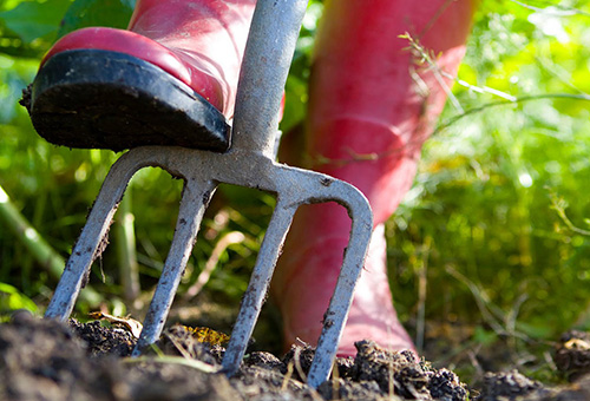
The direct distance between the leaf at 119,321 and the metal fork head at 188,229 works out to 84 mm.
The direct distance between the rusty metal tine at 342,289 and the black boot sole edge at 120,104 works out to 188 mm.
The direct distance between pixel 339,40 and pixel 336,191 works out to 270 mm.
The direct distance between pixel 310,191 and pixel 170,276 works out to 111 mm.
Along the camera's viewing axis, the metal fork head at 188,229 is 674 mm out.
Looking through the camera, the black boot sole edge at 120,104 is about 623 mm away.
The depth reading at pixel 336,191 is 667 mm.
